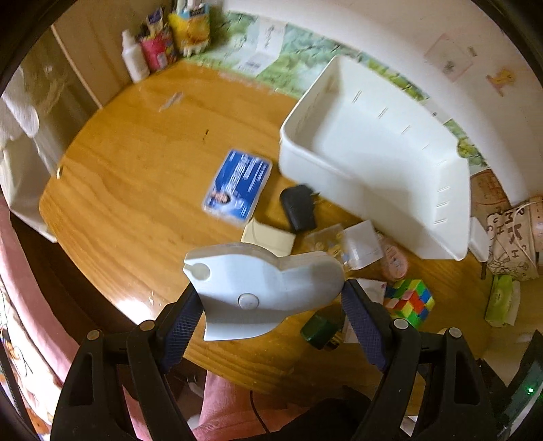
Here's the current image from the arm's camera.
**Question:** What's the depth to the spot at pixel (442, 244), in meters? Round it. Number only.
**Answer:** 0.20

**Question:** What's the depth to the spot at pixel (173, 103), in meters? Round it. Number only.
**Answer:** 0.29

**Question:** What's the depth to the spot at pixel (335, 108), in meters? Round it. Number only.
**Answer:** 0.32

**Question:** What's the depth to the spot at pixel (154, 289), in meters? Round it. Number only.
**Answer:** 0.23

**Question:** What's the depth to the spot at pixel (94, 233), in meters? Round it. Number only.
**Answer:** 0.23

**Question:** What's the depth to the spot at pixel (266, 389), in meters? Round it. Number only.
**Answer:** 0.22

